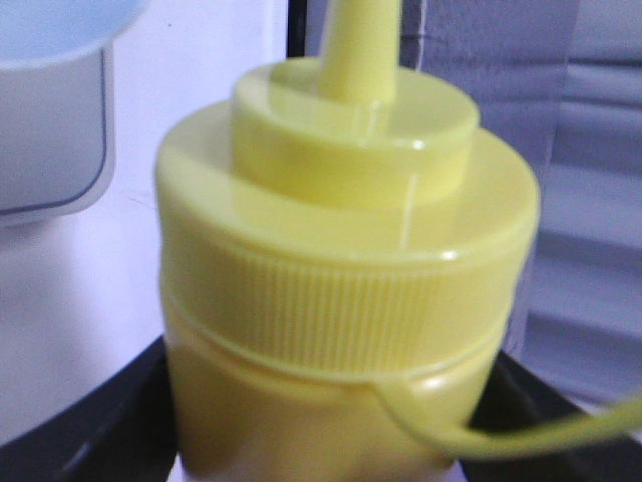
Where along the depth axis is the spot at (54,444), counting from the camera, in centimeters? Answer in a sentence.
The spot at (54,444) sits 6.5 centimeters from the camera.
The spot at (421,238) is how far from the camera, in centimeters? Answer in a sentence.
The distance between the lens and the spot at (421,238) is 6.3 centimeters.
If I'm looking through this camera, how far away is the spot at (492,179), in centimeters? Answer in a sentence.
In this image, the depth of the spot at (492,179) is roughly 7.6 centimeters.
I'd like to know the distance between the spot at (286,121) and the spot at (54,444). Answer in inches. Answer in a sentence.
Taking depth into account, the spot at (286,121) and the spot at (54,444) are 2.1 inches apart.
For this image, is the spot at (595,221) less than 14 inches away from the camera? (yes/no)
No
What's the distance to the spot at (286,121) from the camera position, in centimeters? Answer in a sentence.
From the viewpoint of this photo, the spot at (286,121) is 6.6 centimeters away.
